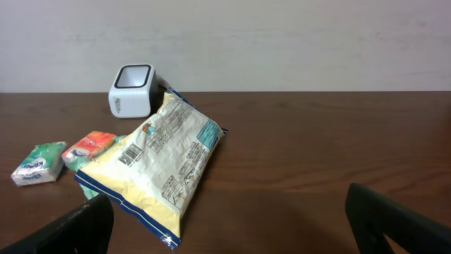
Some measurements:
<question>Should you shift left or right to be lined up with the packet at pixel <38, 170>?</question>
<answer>Left for the packet at pixel <38, 170>.</answer>
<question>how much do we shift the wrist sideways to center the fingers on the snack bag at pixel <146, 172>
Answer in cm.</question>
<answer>Roughly 8.8 cm left.</answer>
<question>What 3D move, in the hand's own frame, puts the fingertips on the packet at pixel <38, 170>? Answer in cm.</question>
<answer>It's 26.9 cm left, 12.3 cm down and 19.7 cm forward in the gripper's frame.</answer>
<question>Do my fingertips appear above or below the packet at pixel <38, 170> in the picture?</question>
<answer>In the picture, the fingertips are below the packet at pixel <38, 170>.</answer>
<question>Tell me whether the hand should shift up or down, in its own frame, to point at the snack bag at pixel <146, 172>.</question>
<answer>The gripper should go down.</answer>
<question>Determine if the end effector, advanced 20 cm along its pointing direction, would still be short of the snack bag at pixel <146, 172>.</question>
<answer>no</answer>
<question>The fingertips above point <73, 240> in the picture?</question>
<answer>Yes.</answer>
